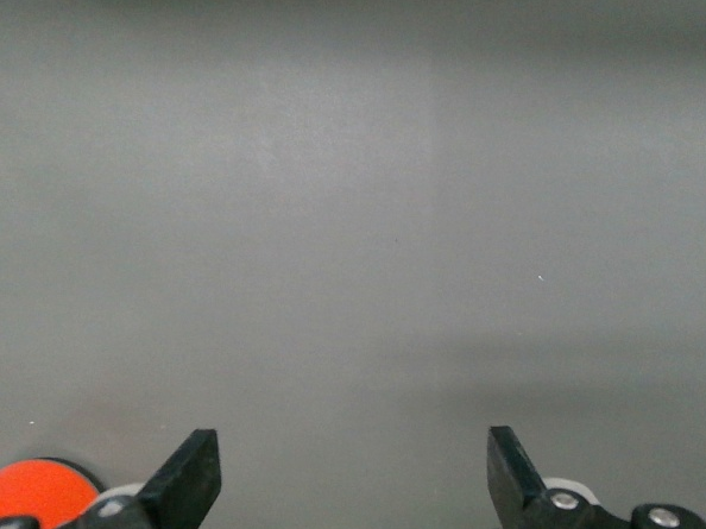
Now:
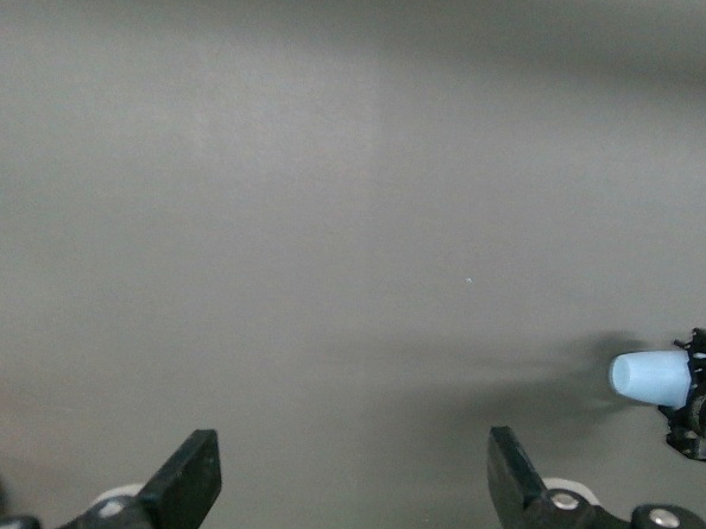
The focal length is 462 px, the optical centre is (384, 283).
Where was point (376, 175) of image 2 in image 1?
[437, 179]
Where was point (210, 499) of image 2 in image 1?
on the gripper
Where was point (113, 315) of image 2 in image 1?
[196, 336]
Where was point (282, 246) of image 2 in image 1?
[349, 258]
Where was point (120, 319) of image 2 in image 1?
[202, 339]
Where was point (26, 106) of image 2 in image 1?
[110, 148]
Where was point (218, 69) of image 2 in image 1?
[277, 93]
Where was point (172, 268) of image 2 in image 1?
[247, 286]
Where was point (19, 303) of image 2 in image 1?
[113, 330]
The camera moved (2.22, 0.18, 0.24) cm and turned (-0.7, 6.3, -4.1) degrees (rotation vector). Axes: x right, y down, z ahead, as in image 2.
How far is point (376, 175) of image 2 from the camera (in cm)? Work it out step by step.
Match in image 1: (437, 179)
Lens distortion: small
Corrected for the turn = (437, 179) rotated by (0.7, -6.3, 4.1) degrees = (394, 176)
Disparity in x = 394 - 376 = 18 px
Pixels from centre = 394 - 384 = 10 px
Depth = (focal length * move right - pixels from centre * move ahead) / disparity = (462 * 2.22 - 10 * 0.24) / 18 = (1025.64 - 2.4) / 18 = 1023.24 / 18 = 56.8 cm
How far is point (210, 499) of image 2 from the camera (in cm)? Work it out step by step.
Match in image 1: it moves with the camera, so can't triangulate
Depth by eye ≈ 14.5 cm
